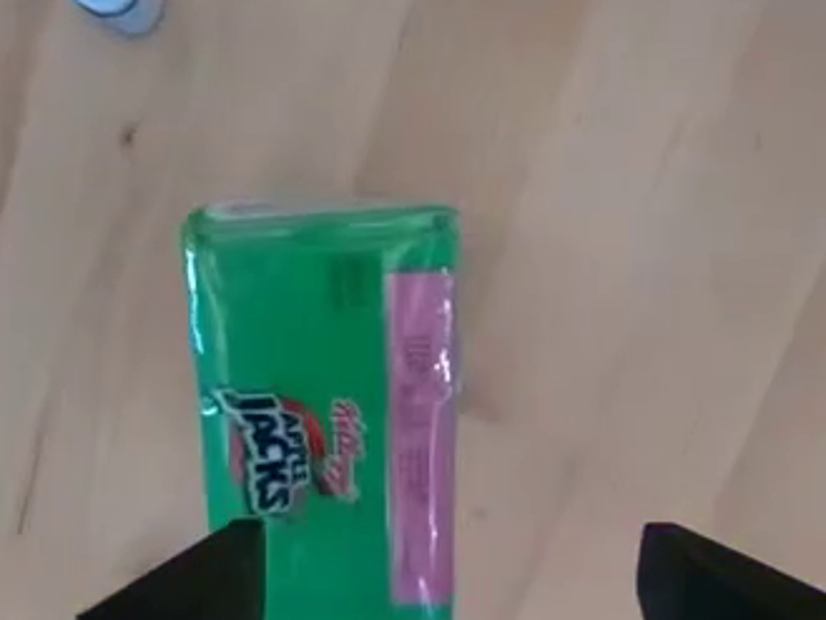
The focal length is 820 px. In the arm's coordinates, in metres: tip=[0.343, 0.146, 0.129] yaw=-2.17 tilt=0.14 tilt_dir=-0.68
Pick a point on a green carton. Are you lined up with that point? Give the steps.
Green carton: pixel (327, 422)
Going straight down, the gripper lands at: (449, 504)
Error right in the picture ~ -0.019 m
Error up in the picture ~ 0.014 m
Picture right, in the arm's axes = (cos(yaw), sin(yaw)) = (cos(-2.17), sin(-2.17)) = (-0.564, -0.826)
Picture up, in the arm's axes = (-sin(yaw), cos(yaw)) = (0.826, -0.564)
Move = error right * picture right + error up * picture up = -0.019 * (-0.564, -0.826) + 0.014 * (0.826, -0.564) = (0.022, 0.008) m
Target = tip + move = (0.343, 0.146) + (0.022, 0.008) = (0.365, 0.154) m
Length of the move = sqrt(0.022**2 + 0.008**2) = 0.023 m
Lined up (within 0.02 m)? 0.023 >= 0.02, so no
